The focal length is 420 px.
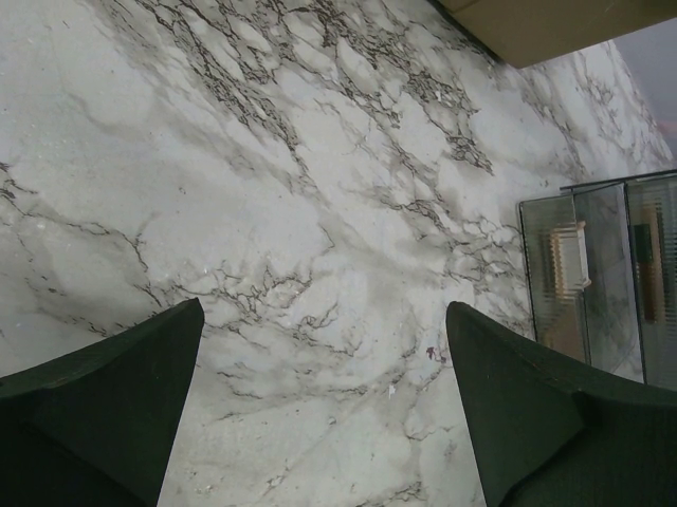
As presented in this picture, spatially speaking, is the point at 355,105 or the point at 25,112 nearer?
the point at 25,112

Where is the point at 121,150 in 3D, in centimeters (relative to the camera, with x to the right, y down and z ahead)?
(-9.6, -4.7, 17.9)

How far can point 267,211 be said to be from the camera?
224 millimetres

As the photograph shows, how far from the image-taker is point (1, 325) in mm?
152

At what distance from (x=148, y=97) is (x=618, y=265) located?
602mm

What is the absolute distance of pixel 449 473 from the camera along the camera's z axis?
12.50 inches

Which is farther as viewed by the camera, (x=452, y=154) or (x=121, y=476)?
(x=452, y=154)

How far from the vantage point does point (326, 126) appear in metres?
0.251

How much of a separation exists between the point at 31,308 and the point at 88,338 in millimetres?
23

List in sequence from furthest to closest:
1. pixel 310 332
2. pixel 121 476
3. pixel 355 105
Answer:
pixel 355 105
pixel 310 332
pixel 121 476

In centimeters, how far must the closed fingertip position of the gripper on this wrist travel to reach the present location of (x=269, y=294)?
8.1

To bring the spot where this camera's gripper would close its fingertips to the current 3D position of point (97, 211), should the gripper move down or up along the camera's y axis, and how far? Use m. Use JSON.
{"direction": "up", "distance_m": 0.039}

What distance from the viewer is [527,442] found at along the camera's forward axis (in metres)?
0.086

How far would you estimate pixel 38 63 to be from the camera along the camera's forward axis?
161 mm

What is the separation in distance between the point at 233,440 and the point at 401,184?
193 millimetres

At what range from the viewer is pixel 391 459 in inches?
10.97

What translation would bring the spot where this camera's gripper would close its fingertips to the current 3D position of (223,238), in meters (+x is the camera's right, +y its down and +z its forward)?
(-0.053, -0.029, 0.059)

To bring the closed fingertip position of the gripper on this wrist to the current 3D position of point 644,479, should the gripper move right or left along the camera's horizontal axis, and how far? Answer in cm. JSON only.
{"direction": "right", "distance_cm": 4.9}

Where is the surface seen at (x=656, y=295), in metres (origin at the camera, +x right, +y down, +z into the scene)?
(0.314, 0.037, 0.410)

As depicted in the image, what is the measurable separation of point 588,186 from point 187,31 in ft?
1.317

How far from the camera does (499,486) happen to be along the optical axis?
0.330ft

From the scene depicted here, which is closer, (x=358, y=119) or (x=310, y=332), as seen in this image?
(x=310, y=332)

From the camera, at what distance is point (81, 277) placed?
0.553 ft

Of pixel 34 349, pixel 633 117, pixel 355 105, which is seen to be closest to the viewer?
pixel 34 349

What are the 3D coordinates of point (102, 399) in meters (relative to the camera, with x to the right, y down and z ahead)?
(-0.051, 0.030, 0.087)

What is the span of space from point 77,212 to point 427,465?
276 millimetres

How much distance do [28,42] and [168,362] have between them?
14.0 cm
